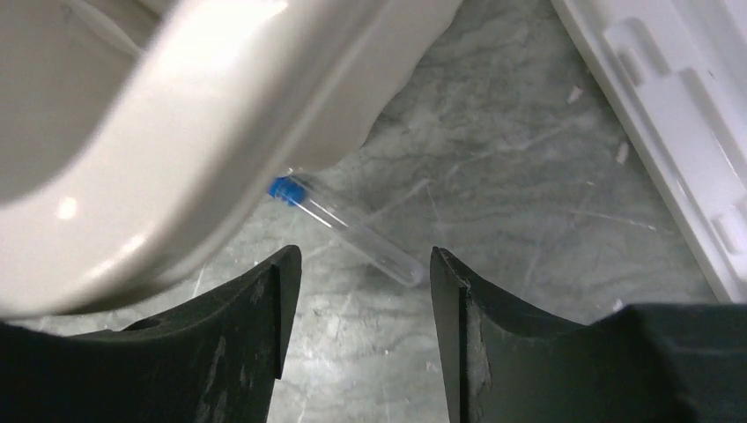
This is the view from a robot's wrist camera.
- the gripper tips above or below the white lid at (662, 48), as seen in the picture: below
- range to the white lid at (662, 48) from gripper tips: 13.9 centimetres
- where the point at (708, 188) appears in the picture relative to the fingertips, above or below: above
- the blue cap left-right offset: left 3.9 centimetres
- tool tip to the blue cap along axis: 3.8 centimetres
